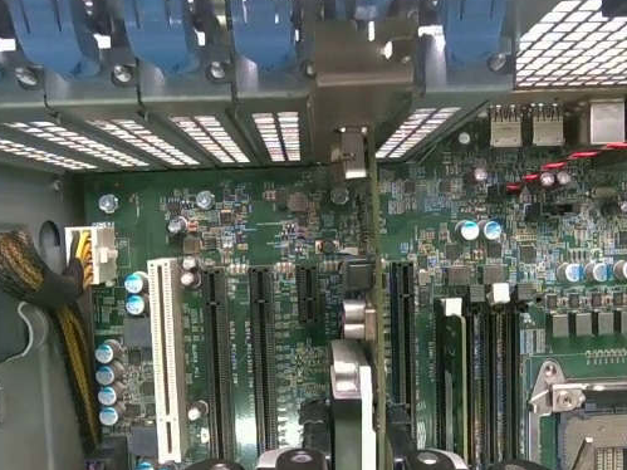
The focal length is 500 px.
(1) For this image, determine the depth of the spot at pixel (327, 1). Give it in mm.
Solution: 105 mm
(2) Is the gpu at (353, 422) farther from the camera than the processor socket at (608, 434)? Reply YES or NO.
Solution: NO
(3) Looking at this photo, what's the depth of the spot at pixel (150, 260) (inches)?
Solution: 8.1 in
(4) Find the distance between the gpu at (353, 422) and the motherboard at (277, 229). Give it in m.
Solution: 0.105 m
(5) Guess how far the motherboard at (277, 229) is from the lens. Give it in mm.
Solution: 218 mm
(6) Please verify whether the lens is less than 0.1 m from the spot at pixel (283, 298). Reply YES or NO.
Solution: NO
